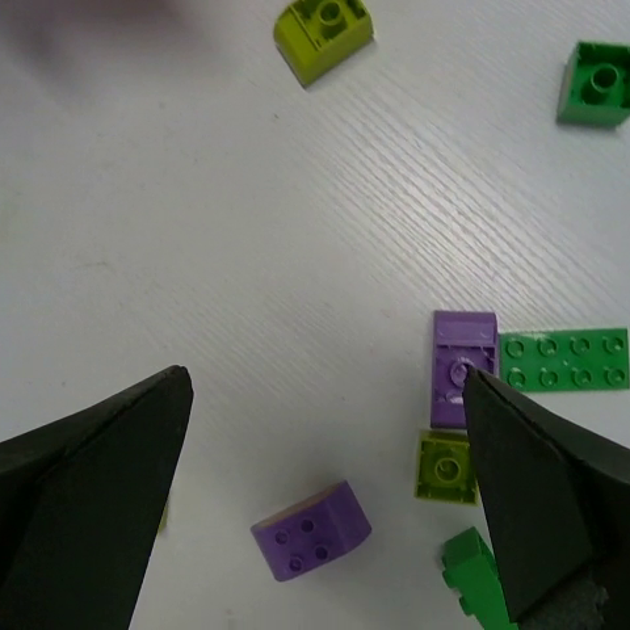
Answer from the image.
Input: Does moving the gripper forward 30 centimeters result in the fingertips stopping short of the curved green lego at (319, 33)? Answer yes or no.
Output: no
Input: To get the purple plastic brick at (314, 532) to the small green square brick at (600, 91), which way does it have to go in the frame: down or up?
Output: up
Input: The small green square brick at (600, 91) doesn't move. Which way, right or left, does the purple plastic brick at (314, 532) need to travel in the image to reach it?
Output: right
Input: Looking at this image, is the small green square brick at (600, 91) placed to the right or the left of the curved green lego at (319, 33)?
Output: right
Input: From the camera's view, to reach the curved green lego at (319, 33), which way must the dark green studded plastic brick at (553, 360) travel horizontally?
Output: left
